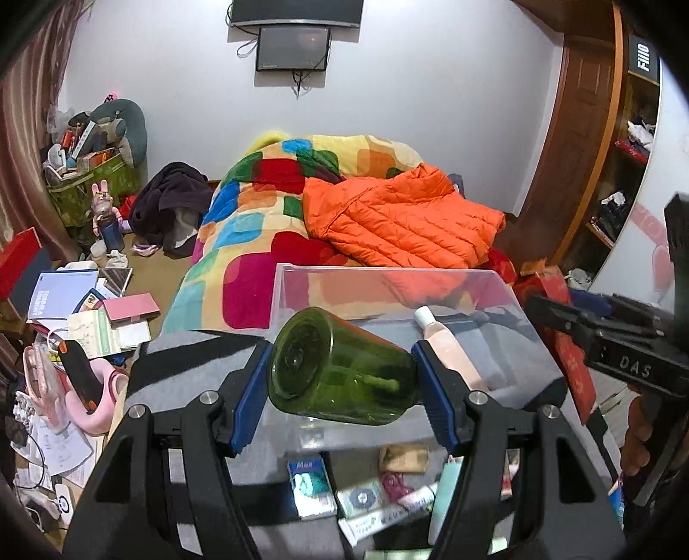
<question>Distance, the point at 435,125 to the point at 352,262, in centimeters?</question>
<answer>It comes to 155.3cm.</answer>
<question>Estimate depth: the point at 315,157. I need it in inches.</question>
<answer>Around 30.7in.</answer>
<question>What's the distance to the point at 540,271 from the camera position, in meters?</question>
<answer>I'd say 0.147m.</answer>
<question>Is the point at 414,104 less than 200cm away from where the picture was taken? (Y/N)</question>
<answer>Y</answer>
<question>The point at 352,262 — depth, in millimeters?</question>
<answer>The depth is 517mm.</answer>
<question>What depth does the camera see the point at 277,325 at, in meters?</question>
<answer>It's about 0.192m away.</answer>
